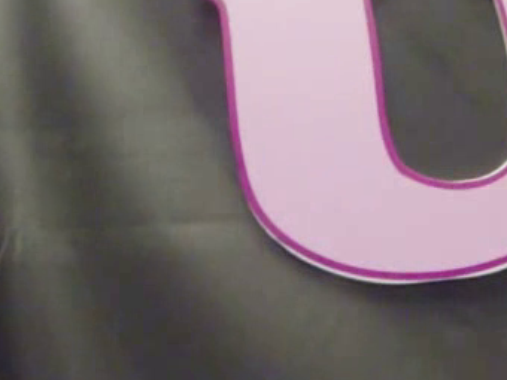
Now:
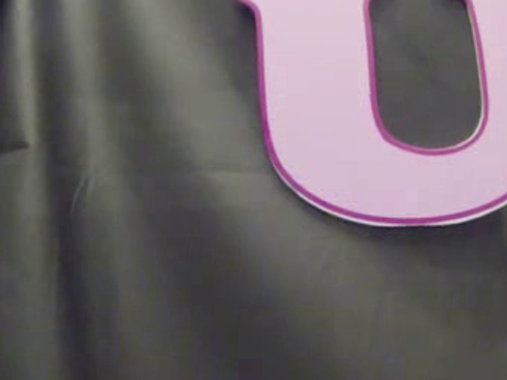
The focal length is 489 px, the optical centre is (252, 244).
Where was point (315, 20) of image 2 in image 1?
[300, 12]
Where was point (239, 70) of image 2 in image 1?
[201, 85]
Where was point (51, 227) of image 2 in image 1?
out of view
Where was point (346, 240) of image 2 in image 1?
[353, 305]
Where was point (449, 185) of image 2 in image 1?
[483, 226]
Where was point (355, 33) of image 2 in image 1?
[355, 28]
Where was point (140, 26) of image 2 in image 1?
[72, 31]
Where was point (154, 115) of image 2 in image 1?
[92, 148]
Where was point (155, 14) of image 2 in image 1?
[91, 14]
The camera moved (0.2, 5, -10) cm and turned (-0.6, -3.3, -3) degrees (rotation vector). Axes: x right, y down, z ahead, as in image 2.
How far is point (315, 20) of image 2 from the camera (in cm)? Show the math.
In image 1: (300, 12)
Lens distortion: too large to triangulate
Depth ≈ 38.5 cm
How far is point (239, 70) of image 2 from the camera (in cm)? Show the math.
In image 1: (201, 85)
Lens distortion: too large to triangulate
Depth ≈ 40.9 cm
